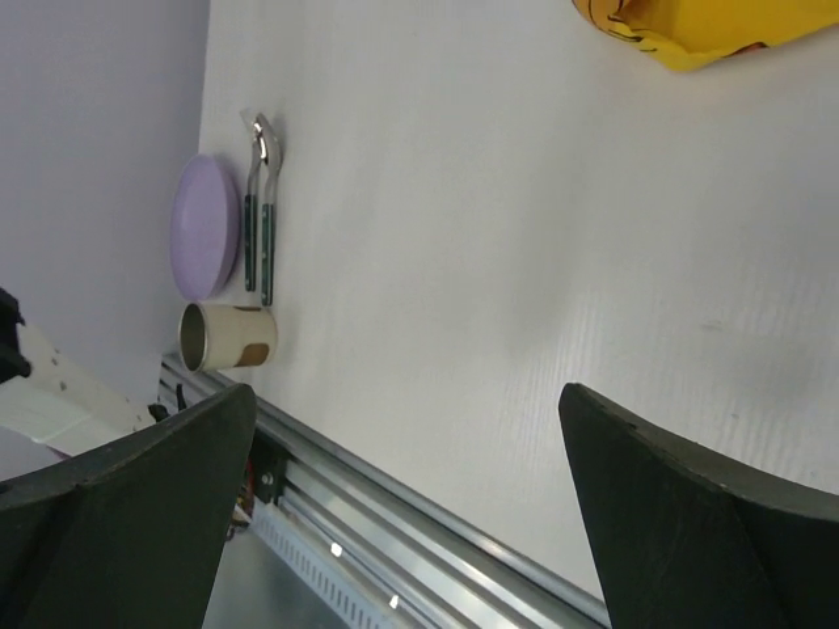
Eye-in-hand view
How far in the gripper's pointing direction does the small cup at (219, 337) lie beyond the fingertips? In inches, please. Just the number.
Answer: 9.6
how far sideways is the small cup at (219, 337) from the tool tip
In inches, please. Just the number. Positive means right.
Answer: -7.9
